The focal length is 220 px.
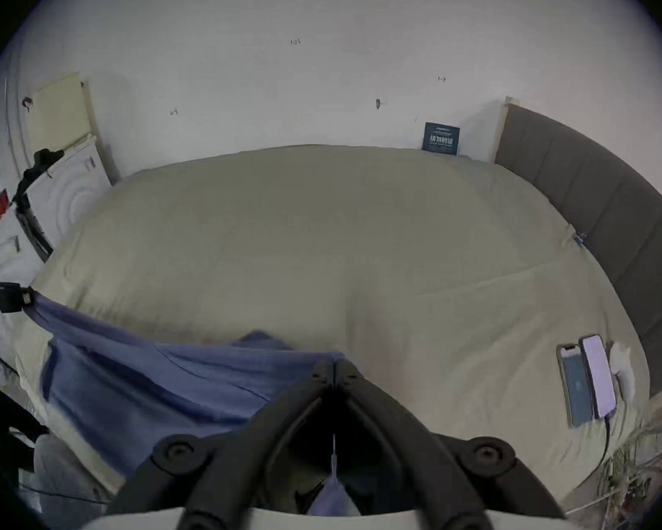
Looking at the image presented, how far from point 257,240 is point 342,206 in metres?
0.20

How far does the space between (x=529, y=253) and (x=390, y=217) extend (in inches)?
12.89

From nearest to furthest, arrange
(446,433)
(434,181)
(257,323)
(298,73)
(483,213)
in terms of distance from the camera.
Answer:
(446,433) < (257,323) < (483,213) < (434,181) < (298,73)

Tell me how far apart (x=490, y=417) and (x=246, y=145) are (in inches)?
48.08

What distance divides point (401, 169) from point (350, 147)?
0.32m

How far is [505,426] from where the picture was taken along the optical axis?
174 mm

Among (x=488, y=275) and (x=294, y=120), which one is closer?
(x=488, y=275)

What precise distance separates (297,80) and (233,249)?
0.80 meters

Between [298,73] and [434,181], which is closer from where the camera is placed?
[434,181]

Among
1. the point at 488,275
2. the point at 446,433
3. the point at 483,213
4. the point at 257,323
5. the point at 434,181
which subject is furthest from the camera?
the point at 434,181

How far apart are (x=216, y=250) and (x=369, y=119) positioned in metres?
0.84

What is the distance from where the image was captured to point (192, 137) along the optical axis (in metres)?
0.88

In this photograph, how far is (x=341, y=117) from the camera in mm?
836

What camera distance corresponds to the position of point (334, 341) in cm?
27.9

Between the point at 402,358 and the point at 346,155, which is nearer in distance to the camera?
the point at 402,358

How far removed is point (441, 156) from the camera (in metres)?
0.80

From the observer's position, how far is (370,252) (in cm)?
38.5

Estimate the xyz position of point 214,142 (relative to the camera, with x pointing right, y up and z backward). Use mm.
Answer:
(-580, 603, -908)

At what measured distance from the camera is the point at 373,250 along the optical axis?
15.33 inches

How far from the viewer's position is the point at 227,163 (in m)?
0.80

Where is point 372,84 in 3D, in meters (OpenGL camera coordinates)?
(0.165, 0.746, -0.721)

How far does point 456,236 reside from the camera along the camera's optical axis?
0.41 m

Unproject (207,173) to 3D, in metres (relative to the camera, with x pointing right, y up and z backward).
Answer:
(-0.476, 0.348, -0.730)
